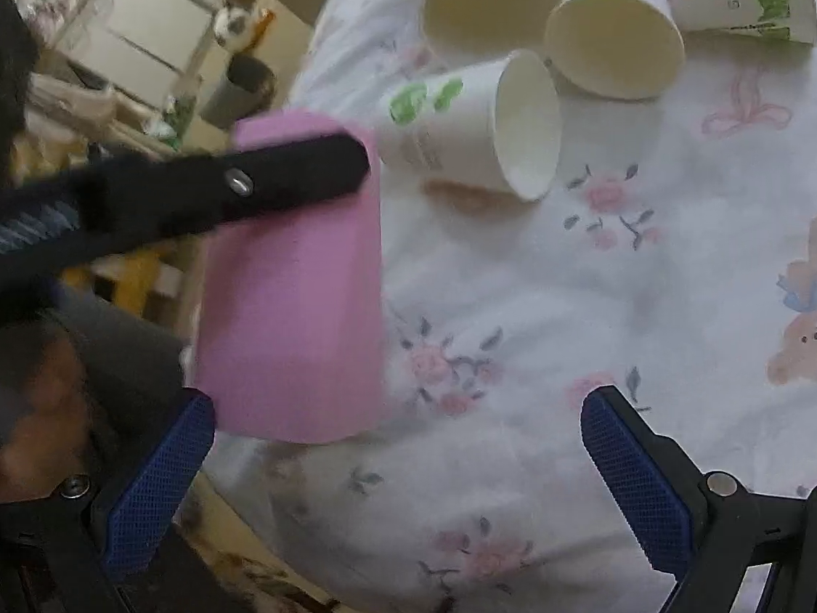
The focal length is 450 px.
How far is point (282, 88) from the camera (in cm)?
145.7
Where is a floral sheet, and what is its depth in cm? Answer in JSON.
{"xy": [764, 250], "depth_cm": 14.5}
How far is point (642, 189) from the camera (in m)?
0.191
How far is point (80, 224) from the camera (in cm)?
6.4
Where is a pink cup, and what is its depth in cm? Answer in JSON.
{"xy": [288, 356], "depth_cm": 10.6}
